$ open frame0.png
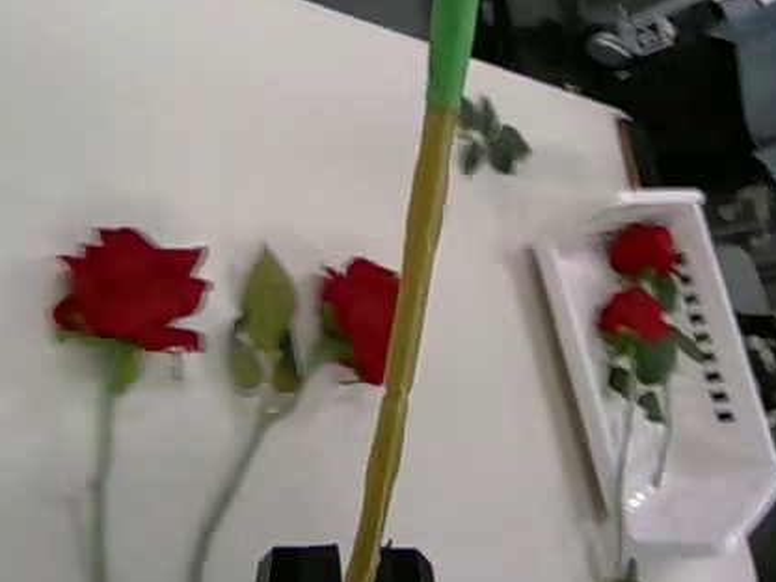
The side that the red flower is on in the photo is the left.
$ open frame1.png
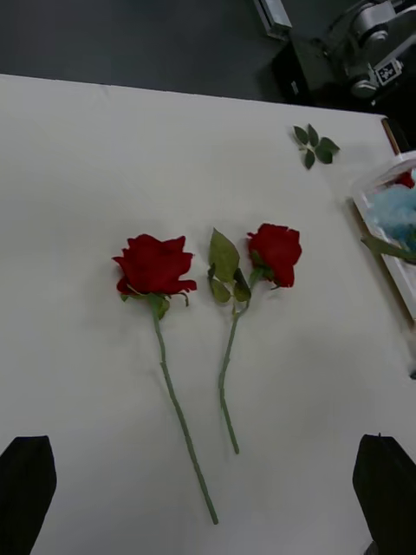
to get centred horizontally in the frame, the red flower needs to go left.
